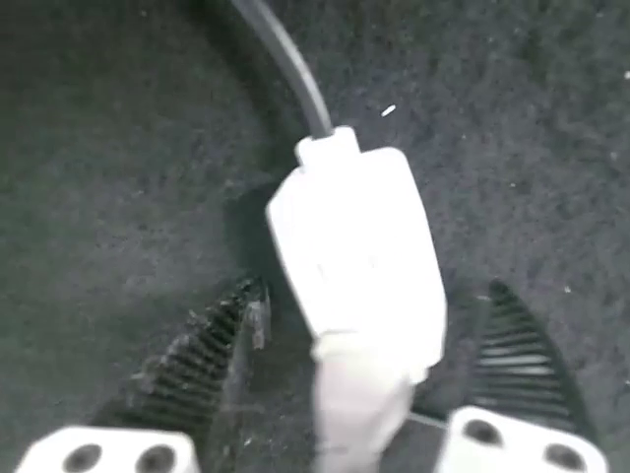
depth at point (21,401):
13 cm
depth at point (361,137):
11 cm
depth at point (382,94):
10 cm
depth at point (215,391):
9 cm
